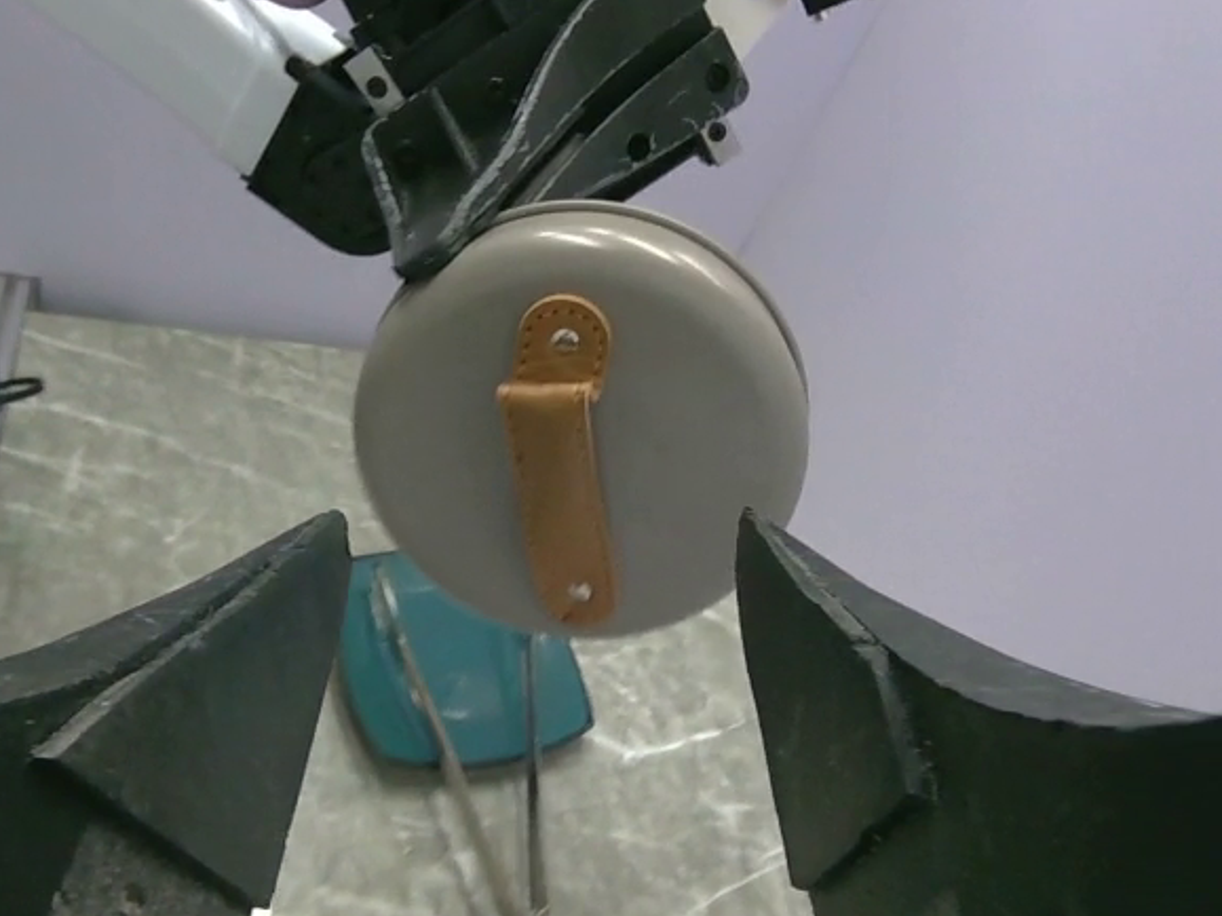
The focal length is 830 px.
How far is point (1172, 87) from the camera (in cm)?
59.9
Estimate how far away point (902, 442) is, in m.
0.774
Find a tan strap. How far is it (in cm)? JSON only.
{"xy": [554, 389], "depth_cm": 16.8}
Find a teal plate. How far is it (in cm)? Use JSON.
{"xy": [469, 657], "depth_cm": 62.9}
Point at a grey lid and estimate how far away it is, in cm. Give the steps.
Location: (703, 406)
Opposite edges: (410, 555), (762, 297)
Size in the image = √((762 - 410)² + (555 - 297)²) = 436 px
Physical size ≈ 10.3 cm
Distance from the camera = focal length · physical size / size in the image = 830 · 10.3 / 436 = 19.6 cm
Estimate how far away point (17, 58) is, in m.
0.637
